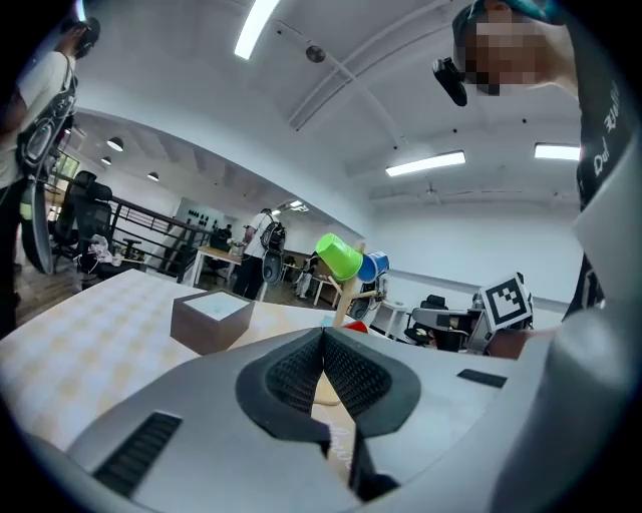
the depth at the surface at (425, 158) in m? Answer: 1.85m
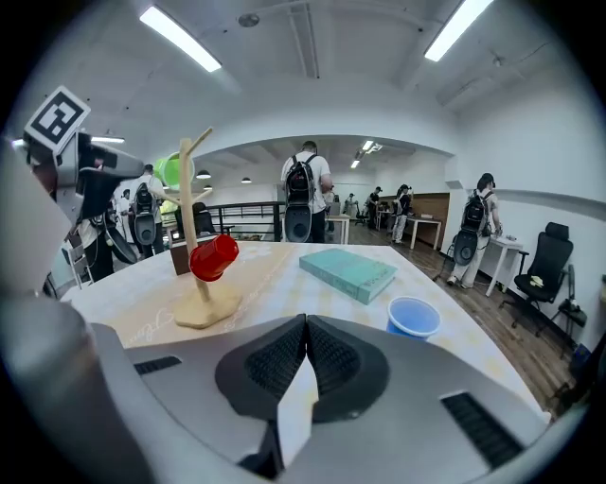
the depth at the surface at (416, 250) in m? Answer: 3.02m
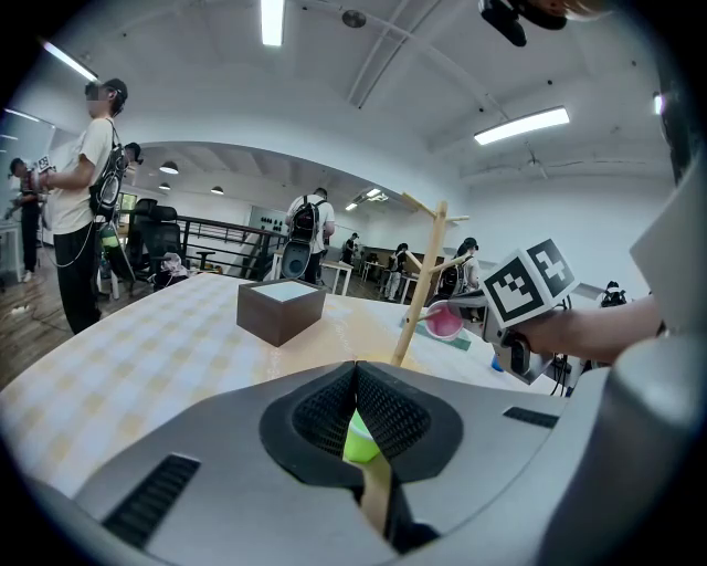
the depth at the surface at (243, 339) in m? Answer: 0.30m
